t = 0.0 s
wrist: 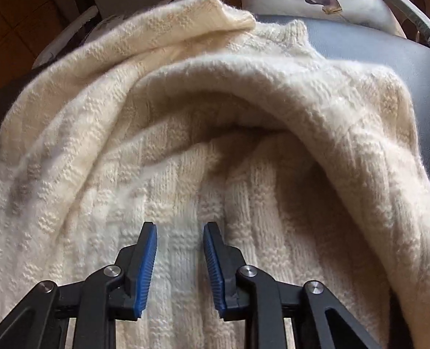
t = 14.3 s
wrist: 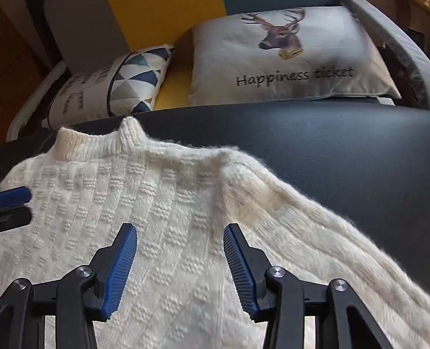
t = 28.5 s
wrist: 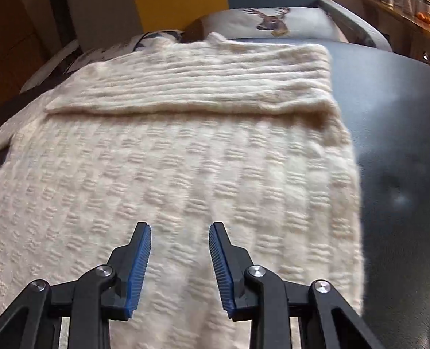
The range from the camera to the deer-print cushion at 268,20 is 23.1 inches.
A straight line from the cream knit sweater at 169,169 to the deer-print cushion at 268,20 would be 26.4 inches long.
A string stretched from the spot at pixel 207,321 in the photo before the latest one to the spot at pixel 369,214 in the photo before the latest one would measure 6.1 inches.
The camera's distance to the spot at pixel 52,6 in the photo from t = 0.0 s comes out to 33.0 inches.
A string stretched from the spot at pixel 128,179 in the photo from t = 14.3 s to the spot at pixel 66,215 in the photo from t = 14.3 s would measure 3.5 inches.
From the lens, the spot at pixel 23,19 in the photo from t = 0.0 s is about 26.9 inches away.
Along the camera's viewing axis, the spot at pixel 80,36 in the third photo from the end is 26.1 inches out.
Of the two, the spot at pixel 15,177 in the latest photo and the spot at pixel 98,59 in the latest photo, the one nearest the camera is the spot at pixel 15,177 in the latest photo.
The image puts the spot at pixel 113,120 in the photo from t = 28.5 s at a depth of 9.9 inches.
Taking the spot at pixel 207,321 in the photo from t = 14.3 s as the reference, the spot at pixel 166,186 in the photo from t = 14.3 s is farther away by 2.8 inches.
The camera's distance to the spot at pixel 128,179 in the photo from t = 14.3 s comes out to 8.4 inches.
